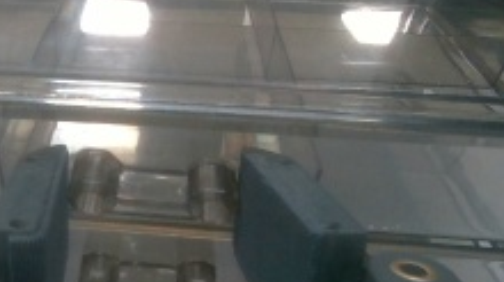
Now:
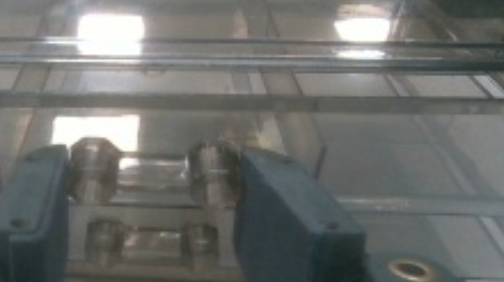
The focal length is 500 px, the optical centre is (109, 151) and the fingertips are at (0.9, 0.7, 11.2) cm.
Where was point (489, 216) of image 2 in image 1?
[498, 263]
